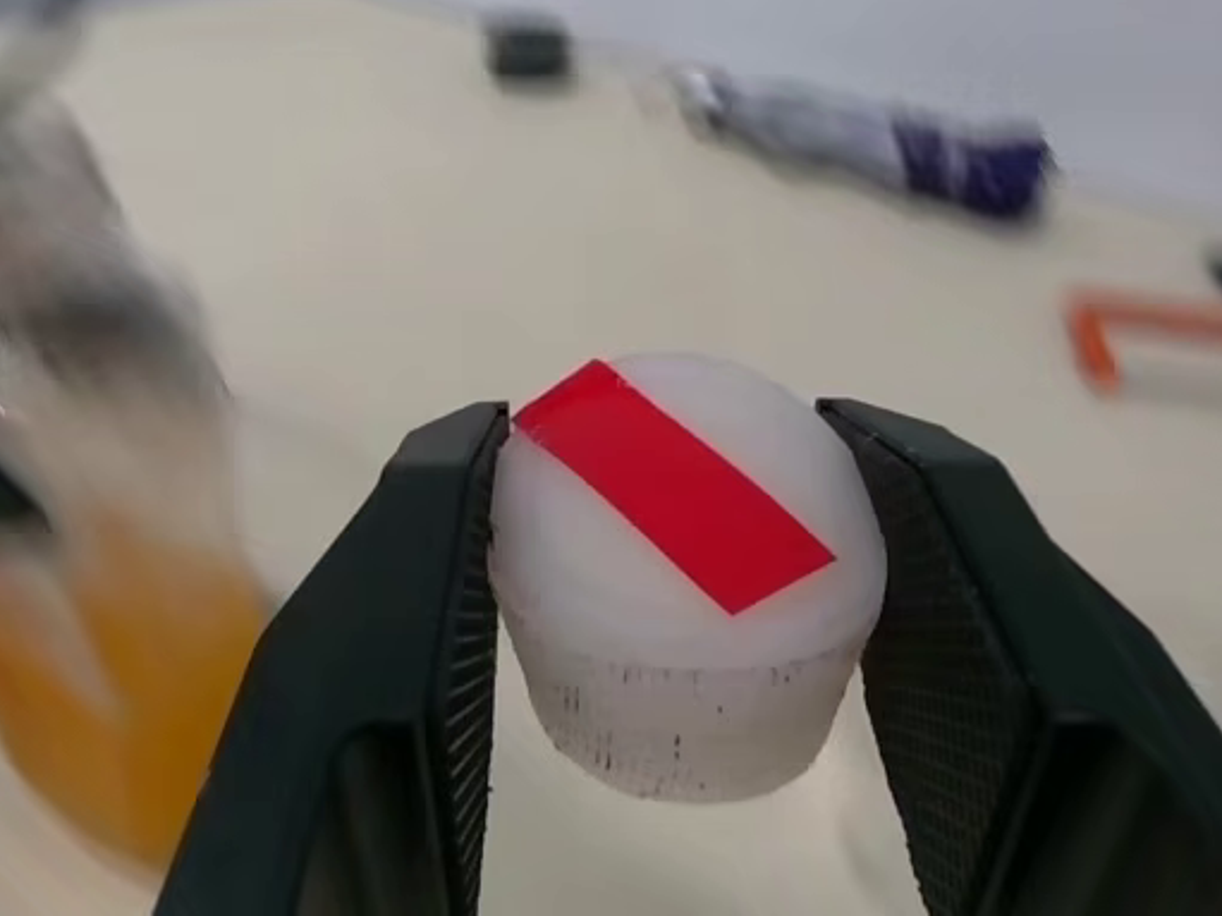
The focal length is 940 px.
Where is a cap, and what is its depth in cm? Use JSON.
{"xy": [682, 568], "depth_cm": 7.6}
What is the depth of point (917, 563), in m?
0.075
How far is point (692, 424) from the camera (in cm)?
8.6
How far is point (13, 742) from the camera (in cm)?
21.4
